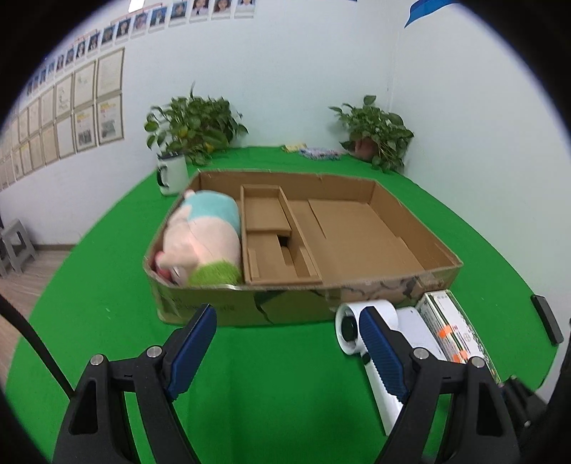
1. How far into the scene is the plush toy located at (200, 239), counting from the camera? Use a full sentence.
The plush toy located at (200, 239) sits 22.5 cm from the camera.
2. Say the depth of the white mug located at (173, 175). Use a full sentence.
The range from the camera to the white mug located at (173, 175) is 51.5 cm.
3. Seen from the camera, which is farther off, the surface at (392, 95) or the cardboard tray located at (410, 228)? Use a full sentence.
Looking at the surface at (392, 95) and the cardboard tray located at (410, 228), the one further back is the surface at (392, 95).
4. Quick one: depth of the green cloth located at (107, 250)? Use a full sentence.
The camera's distance to the green cloth located at (107, 250) comes out to 33.3 cm.
